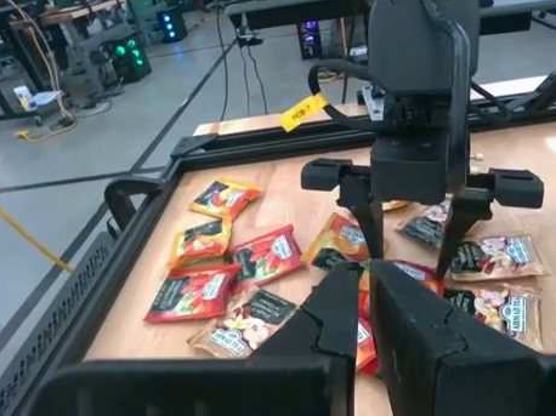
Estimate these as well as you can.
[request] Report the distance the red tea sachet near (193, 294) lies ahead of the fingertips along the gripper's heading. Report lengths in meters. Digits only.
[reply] 0.207
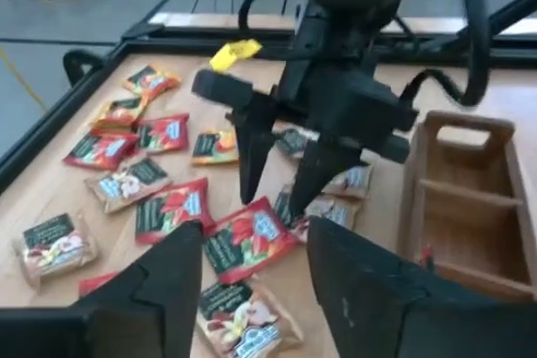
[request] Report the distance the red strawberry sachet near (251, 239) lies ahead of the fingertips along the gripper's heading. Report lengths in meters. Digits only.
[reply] 0.172
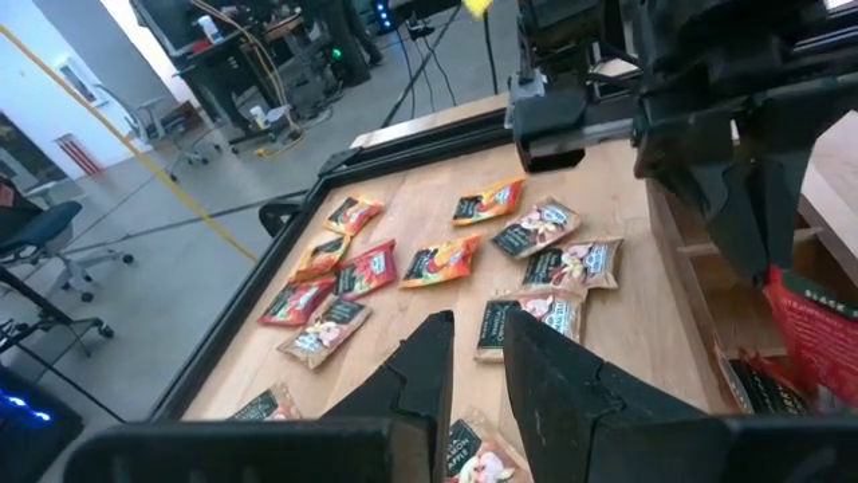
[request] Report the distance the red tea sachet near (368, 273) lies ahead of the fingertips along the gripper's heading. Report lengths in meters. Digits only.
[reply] 0.311
